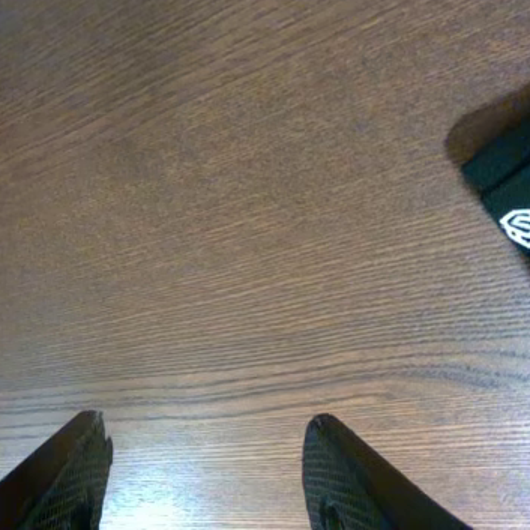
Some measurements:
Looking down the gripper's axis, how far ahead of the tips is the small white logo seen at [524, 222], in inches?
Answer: 4.2 in ahead.
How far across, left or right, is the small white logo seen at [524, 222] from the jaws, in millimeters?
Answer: It's 125 mm to the right.
